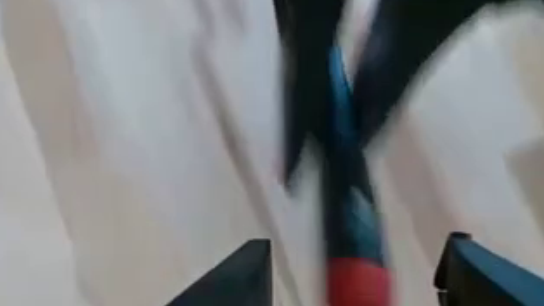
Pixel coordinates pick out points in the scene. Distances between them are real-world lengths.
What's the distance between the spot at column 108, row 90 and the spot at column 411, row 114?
The distance from the spot at column 108, row 90 to the spot at column 411, row 114 is 18.1 cm.
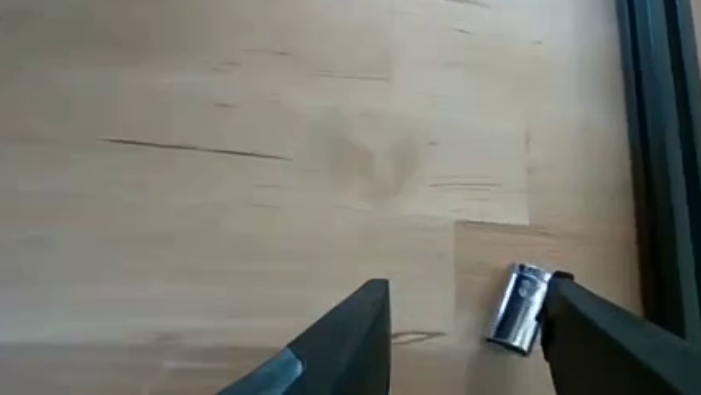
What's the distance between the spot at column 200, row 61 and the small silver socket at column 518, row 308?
The distance from the spot at column 200, row 61 to the small silver socket at column 518, row 308 is 13.5 cm.
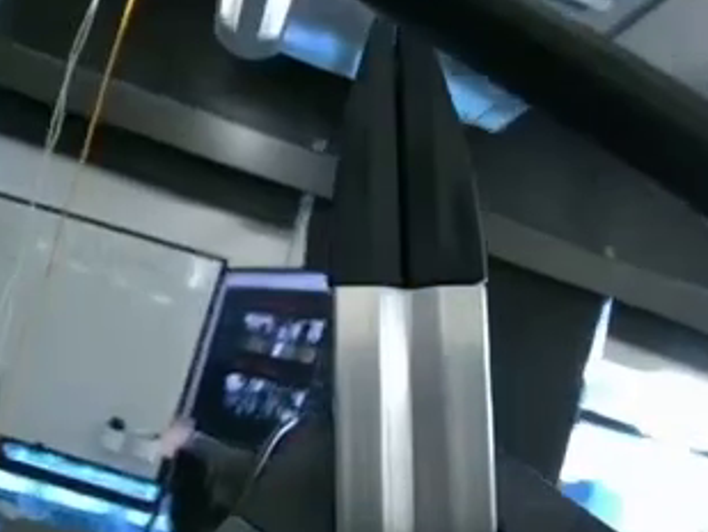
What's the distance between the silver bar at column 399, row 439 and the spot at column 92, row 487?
The distance from the silver bar at column 399, row 439 to the spot at column 92, row 487 is 298.1 cm.
